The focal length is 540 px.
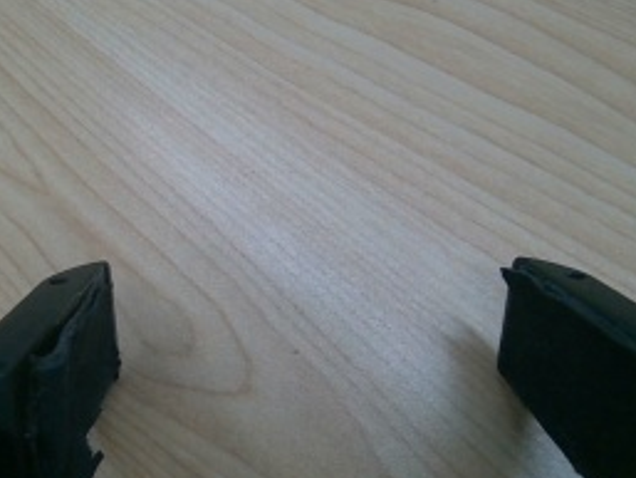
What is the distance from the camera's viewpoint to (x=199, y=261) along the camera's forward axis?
11.4 cm

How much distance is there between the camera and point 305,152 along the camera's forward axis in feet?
0.432

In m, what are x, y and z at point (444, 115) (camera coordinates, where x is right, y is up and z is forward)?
(0.032, 0.031, 0.142)

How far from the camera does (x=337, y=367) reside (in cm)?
10.5

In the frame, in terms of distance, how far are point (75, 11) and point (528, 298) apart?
0.143 m

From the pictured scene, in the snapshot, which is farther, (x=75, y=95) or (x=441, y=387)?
(x=75, y=95)

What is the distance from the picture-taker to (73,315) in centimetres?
7.1

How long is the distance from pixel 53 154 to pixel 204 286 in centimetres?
5.2

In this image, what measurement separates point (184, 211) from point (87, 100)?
0.144ft

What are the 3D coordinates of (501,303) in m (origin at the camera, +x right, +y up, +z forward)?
(0.038, -0.014, 0.116)

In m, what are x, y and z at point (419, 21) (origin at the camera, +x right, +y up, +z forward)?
(0.029, 0.062, 0.160)

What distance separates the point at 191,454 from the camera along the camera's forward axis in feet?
0.309

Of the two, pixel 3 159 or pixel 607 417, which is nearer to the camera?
pixel 607 417

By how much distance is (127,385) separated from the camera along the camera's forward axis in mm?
99

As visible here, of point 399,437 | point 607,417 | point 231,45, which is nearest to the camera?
point 607,417

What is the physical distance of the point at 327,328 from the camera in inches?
4.30

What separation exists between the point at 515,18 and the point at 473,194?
0.217ft

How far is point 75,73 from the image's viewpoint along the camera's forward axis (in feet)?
0.456

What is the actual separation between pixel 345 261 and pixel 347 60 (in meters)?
0.062

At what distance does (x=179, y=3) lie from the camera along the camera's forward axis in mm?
156

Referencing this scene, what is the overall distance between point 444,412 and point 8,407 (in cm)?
7.6

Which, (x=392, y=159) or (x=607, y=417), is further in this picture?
(x=392, y=159)

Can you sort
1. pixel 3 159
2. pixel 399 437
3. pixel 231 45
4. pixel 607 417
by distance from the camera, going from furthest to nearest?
pixel 231 45 → pixel 3 159 → pixel 399 437 → pixel 607 417
